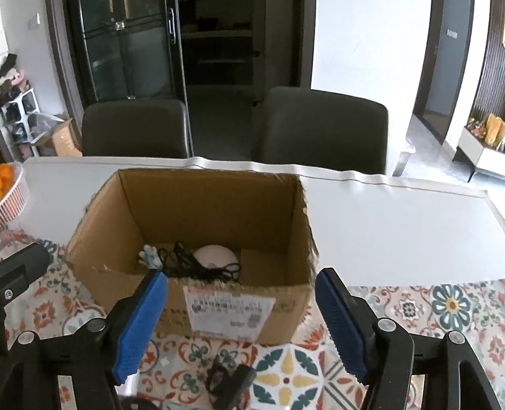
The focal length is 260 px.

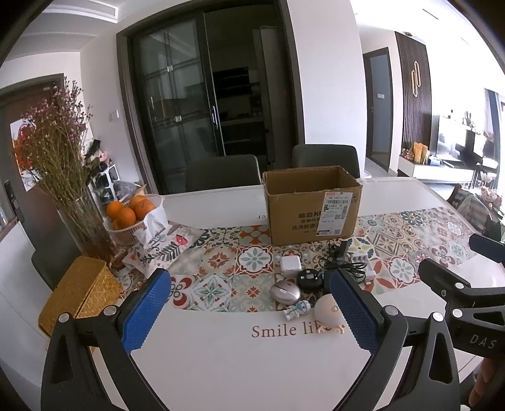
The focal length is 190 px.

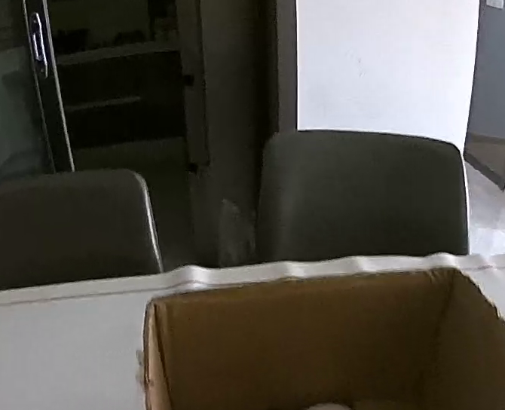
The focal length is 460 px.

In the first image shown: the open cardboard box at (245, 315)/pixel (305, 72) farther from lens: pixel (305, 72)
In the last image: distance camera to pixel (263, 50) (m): 1.47
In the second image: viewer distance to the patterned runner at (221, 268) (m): 0.46
